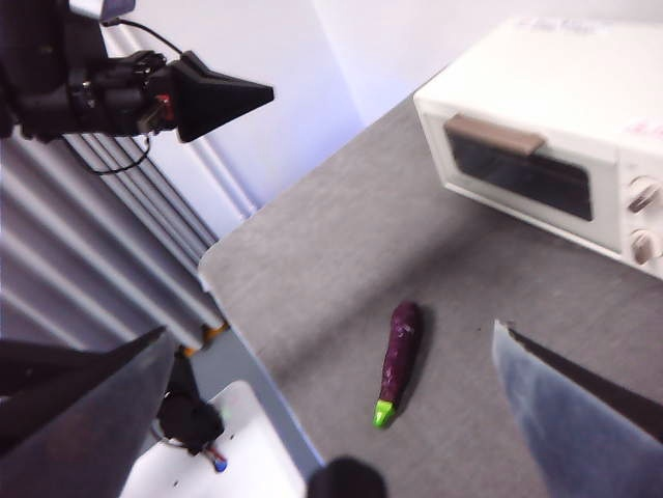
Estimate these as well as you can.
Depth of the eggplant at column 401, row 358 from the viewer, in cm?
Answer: 58.3 cm
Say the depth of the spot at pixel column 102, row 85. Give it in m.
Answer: 0.353 m
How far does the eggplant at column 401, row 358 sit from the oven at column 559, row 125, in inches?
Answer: 12.7 in
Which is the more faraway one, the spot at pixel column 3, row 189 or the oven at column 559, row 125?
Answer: the spot at pixel column 3, row 189
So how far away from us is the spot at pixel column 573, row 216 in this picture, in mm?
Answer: 576 mm
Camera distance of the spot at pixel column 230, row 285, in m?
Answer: 0.859 m
